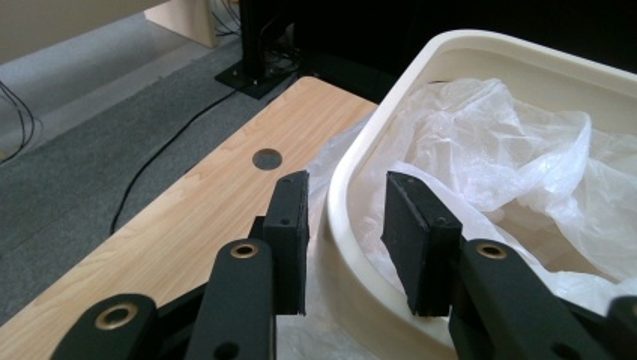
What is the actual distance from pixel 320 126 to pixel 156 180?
3.122 ft

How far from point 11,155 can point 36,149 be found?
0.086 metres

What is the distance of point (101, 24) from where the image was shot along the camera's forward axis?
1.374 meters

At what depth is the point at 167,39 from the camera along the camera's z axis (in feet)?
6.408

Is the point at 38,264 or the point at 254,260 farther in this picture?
the point at 38,264

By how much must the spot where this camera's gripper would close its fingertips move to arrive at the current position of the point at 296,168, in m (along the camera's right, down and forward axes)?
(-0.045, -0.026, 0.425)

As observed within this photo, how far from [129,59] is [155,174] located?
2.934 feet

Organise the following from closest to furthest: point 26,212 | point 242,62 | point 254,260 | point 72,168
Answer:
point 254,260
point 26,212
point 72,168
point 242,62

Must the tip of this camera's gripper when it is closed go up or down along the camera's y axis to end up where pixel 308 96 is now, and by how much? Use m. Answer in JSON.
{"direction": "up", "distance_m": 0.177}

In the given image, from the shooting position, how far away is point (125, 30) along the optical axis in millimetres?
1980

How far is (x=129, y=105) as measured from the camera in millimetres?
1555

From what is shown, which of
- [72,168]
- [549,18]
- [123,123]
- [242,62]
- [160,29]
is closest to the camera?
[549,18]

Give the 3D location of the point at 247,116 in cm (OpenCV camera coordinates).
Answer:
(-34.3, -30.9, 157.1)

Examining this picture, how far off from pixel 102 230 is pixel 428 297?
1333mm

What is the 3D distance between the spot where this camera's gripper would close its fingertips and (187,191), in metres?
0.432

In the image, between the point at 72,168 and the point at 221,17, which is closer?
the point at 72,168

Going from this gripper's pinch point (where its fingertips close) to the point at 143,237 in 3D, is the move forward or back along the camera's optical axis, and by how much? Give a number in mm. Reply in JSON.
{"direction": "forward", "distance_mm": 324}

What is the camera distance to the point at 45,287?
100.6 cm

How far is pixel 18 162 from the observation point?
1292 mm

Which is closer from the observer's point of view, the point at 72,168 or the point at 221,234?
the point at 221,234

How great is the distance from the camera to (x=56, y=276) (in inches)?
40.48

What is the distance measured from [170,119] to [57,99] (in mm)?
560

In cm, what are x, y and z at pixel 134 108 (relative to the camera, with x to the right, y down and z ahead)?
(-87.8, -34.2, 154.8)

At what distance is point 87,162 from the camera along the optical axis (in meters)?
1.322

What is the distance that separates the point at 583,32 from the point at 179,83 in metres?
1.685

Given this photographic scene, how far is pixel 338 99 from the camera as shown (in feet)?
2.172

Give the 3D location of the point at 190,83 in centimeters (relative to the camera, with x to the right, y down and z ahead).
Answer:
(-67.2, -50.8, 170.1)
